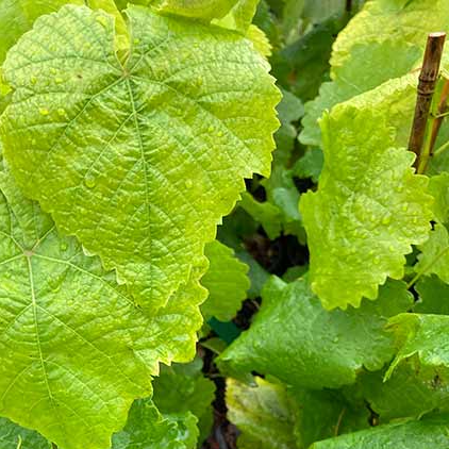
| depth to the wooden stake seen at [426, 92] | 59.0 centimetres |
